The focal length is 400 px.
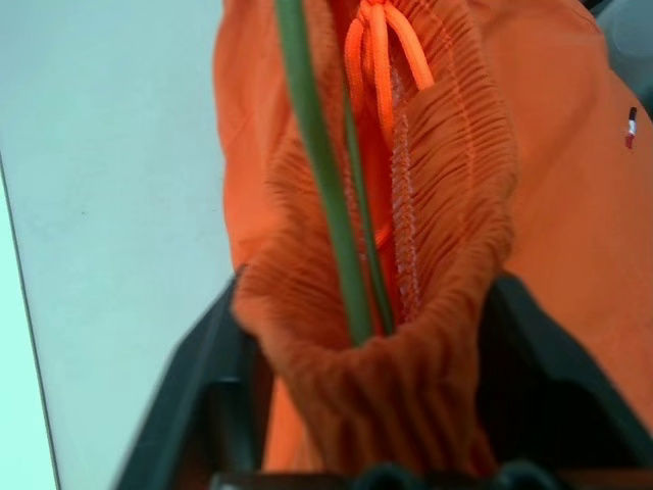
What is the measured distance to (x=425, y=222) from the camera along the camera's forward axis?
3.21 inches

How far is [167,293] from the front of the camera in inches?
10.19

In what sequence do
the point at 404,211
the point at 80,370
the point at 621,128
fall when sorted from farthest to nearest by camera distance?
the point at 80,370 → the point at 621,128 → the point at 404,211

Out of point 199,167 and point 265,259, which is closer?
point 265,259

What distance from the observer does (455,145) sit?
85 mm

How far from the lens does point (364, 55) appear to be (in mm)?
102

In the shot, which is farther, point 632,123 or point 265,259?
point 632,123

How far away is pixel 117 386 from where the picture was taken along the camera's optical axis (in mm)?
256

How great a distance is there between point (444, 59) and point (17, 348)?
1.104 ft

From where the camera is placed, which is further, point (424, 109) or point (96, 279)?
point (96, 279)

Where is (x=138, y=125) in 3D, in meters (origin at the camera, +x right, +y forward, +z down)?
(-0.143, 0.307, -0.093)

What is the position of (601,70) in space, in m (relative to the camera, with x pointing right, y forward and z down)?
(0.143, 0.203, -0.090)

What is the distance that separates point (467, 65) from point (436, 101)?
1.1 centimetres

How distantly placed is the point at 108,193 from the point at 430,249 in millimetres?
290

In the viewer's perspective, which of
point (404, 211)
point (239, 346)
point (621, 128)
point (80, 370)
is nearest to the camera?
point (239, 346)

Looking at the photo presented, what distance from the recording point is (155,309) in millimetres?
259

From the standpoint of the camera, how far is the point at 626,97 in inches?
7.95

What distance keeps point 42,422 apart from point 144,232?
14.2 cm

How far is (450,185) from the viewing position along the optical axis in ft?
0.27

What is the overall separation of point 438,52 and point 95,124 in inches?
12.53

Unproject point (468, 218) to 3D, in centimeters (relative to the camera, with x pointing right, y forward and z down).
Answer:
(2.7, 7.5, -0.5)

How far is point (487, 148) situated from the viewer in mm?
81

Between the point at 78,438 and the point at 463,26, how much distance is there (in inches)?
12.15
